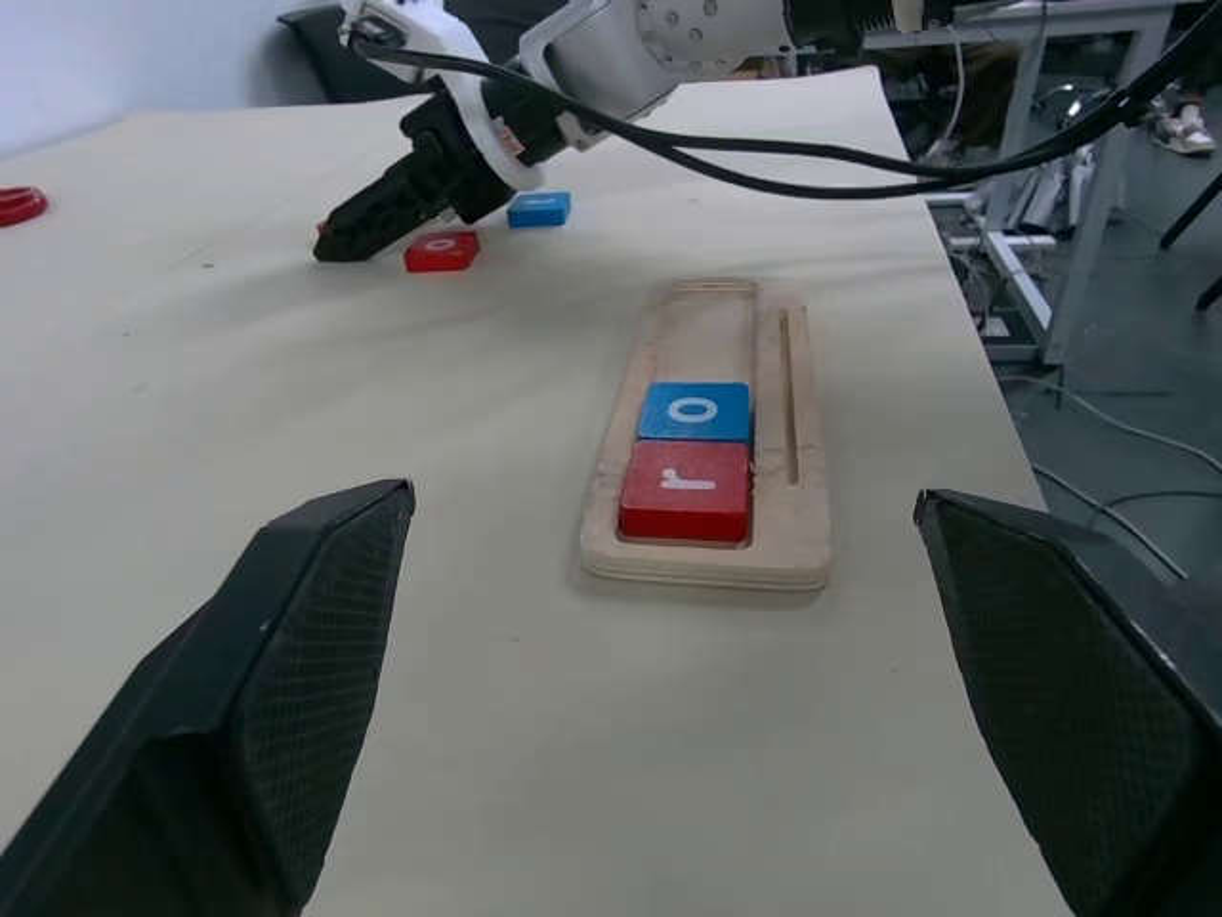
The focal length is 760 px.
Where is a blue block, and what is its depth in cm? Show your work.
Pixel: (539, 209)
Endpoints: (506, 210), (569, 210)
Size in the image = 569 − 506 = 63 px
Real size ≈ 3.3 cm
Depth = focal length × real size / size in the image = 760 × 3.3 / 63 = 39.8 cm
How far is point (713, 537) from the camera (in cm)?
18.4
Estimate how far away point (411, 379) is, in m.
0.273
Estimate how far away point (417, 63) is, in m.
0.311
